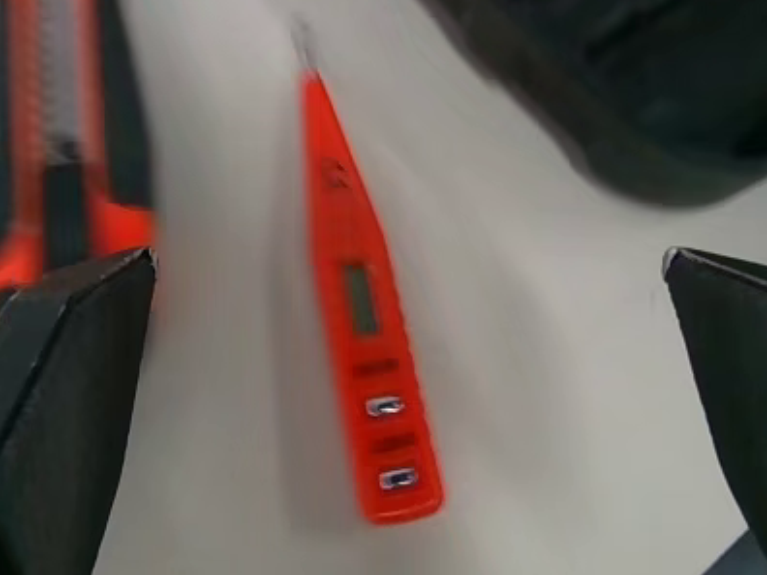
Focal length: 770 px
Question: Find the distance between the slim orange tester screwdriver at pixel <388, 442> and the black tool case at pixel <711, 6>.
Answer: Approximately 14.4 centimeters

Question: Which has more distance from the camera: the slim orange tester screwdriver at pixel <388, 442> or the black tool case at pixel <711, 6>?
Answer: The black tool case

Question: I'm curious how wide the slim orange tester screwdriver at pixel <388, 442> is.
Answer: Approximately 1.6 centimeters

